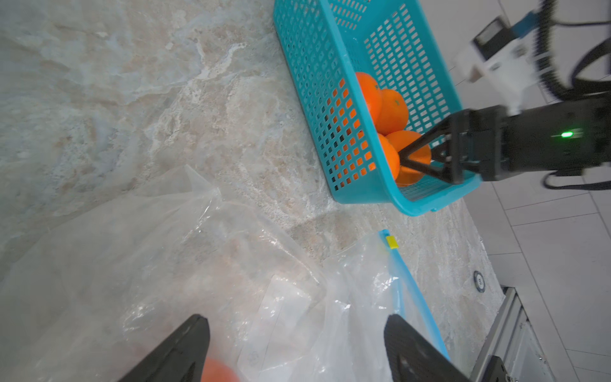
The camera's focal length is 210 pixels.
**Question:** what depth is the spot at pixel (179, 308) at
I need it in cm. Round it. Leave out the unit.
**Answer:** 17

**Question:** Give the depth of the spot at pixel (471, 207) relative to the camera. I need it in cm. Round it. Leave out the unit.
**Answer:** 54

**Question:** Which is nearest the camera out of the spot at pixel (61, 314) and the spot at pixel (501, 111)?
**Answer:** spot at pixel (61, 314)

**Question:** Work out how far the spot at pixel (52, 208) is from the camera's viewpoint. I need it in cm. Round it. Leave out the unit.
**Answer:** 15

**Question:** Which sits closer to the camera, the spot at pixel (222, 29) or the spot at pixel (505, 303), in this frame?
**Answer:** spot at pixel (222, 29)

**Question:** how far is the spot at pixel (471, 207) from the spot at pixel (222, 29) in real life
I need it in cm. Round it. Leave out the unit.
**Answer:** 64

